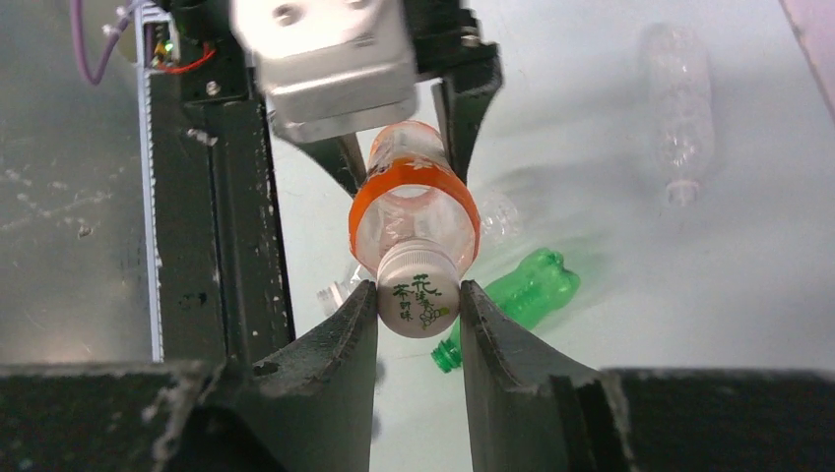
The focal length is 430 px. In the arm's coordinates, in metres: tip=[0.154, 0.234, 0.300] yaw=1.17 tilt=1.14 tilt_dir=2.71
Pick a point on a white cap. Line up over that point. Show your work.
White cap: pixel (417, 288)
Spot straight below the gripper: (419, 287)
Offset right in the picture: about -0.001 m
Offset up in the picture: about -0.001 m
Picture right, in the arm's axes = (cos(yaw), sin(yaw)) = (cos(1.17), sin(1.17)) = (0.390, 0.921)
Picture up, in the arm's axes = (-sin(yaw), cos(yaw)) = (-0.921, 0.390)
Move = offset right * picture right + offset up * picture up = -0.001 * (0.390, 0.921) + (-0.001) * (-0.921, 0.390) = (0.001, -0.001) m
Target = tip + move = (0.154, 0.234) + (0.001, -0.001) = (0.155, 0.233) m
Length of the move = sqrt(0.001^2 + (-0.001)^2) = 0.001 m
Lined up already (within 0.02 m)? 0.001 < 0.02, so yes
